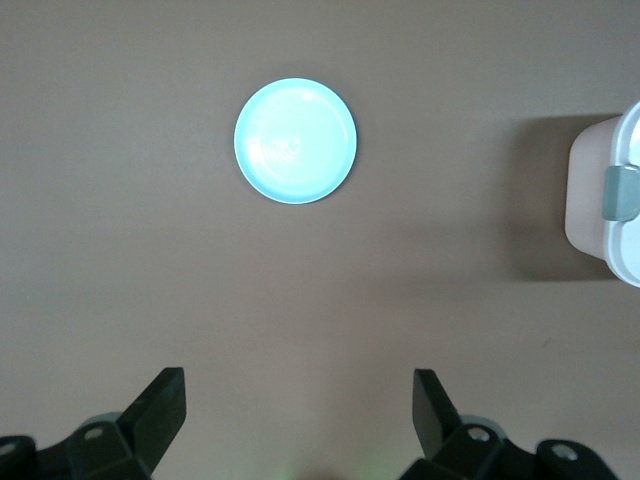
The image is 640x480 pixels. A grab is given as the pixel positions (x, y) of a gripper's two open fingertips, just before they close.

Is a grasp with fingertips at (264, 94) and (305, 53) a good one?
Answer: No

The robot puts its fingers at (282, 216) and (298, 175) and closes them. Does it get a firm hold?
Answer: Yes

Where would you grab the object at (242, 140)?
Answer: [[296, 131], [338, 92]]

